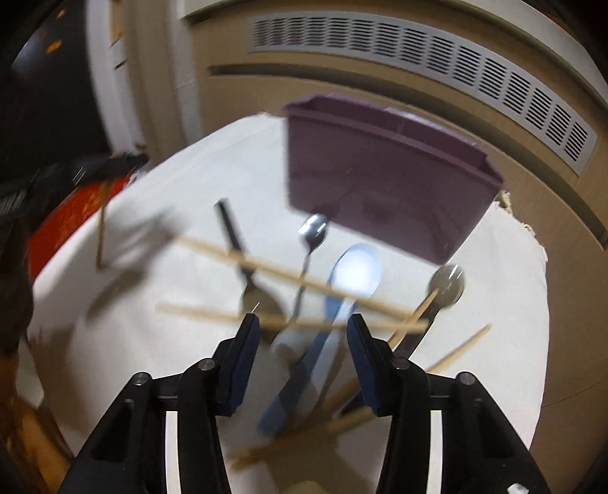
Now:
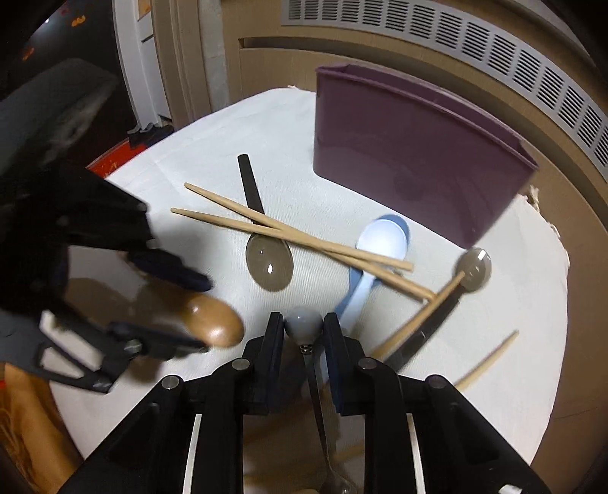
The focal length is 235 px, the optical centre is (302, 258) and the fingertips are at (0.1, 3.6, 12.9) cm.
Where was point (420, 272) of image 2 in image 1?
[396, 293]
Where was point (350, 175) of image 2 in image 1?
[322, 204]
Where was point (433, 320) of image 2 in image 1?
[411, 338]
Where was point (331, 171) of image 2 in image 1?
[304, 203]
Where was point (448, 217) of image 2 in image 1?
[419, 236]
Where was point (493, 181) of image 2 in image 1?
[458, 202]
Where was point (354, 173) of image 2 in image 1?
[325, 202]
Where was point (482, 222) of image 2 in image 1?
[453, 238]
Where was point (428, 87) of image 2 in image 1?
[393, 112]
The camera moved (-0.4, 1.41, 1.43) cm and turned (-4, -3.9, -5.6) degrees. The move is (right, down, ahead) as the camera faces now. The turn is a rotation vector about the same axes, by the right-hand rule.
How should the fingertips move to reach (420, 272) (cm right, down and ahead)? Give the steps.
Same point in image 1: (396, 293)
Lens distortion: too large to triangulate
Depth ≈ 16.4 cm
Right of the camera ≈ 9.0 cm
Down from the camera ≈ 1.1 cm
Offset = (right, down, depth) - fingertips = (9.0, 1.1, 16.4) - (0.1, 3.6, 12.9) = (8.9, -2.5, 3.5) cm
Is that point where the fingertips would close? no
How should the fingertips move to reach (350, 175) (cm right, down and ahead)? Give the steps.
Same point in image 1: (322, 204)
Lens distortion: too large to triangulate
Depth ≈ 19.8 cm
Right of the camera ≈ 4.3 cm
Down from the camera ≈ -7.5 cm
Offset = (right, down, depth) - fingertips = (4.3, -7.5, 19.8) - (0.1, 3.6, 12.9) = (4.2, -11.1, 6.9) cm
Is that point where the fingertips would close? no
